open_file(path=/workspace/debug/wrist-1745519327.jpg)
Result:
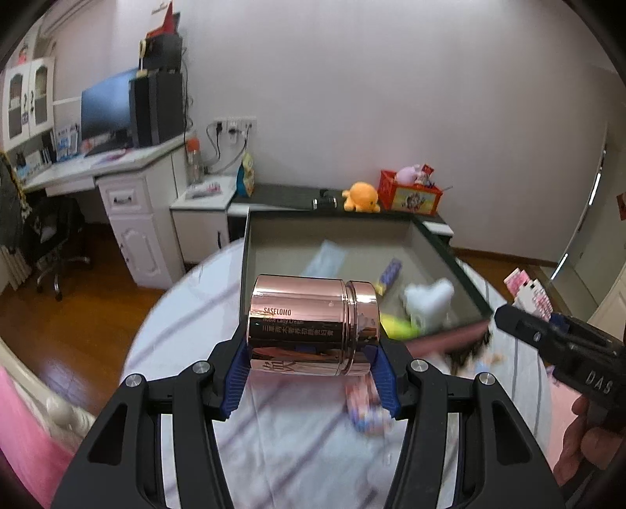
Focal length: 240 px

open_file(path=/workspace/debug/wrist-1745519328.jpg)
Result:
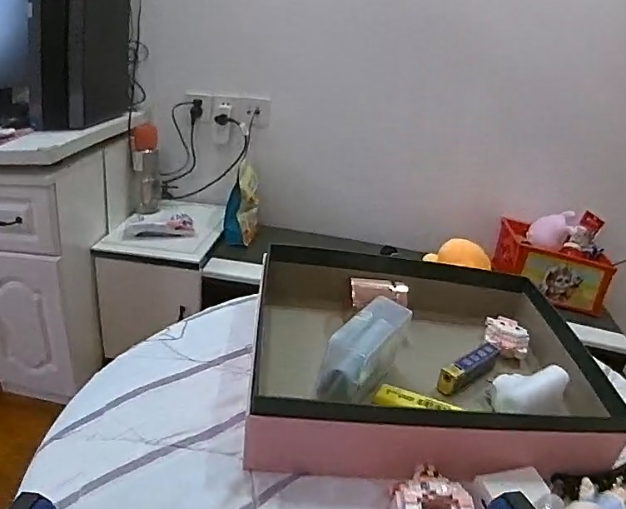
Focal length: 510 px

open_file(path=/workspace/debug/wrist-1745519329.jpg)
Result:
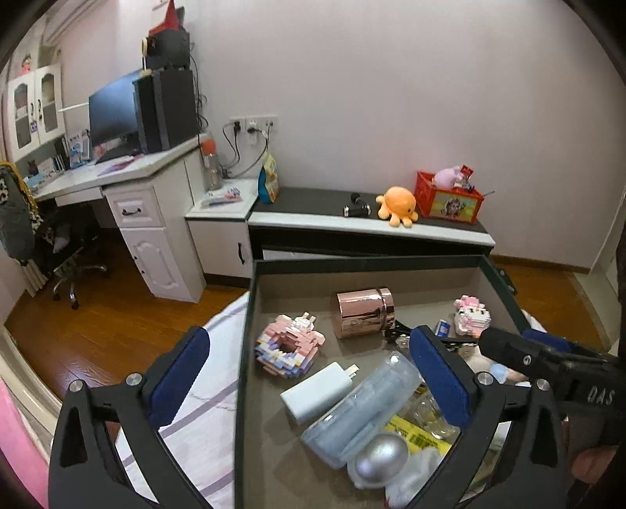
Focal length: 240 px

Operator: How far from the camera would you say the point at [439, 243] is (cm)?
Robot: 96.9 centimetres
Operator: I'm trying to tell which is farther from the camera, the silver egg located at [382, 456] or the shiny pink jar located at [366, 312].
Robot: the shiny pink jar
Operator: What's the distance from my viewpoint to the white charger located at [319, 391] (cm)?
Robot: 14.9 centimetres
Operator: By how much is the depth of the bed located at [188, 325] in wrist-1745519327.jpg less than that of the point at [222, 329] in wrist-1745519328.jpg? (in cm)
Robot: 21.0 centimetres
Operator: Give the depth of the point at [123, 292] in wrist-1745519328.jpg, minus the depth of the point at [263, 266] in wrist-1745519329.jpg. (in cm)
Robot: 105.2 centimetres
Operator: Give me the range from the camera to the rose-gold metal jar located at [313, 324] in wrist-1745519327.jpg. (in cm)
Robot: 8.8 centimetres
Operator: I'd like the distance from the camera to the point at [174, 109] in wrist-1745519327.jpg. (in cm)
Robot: 91.7 centimetres
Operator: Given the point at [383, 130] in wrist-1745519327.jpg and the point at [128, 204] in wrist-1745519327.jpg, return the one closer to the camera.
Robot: the point at [128, 204] in wrist-1745519327.jpg
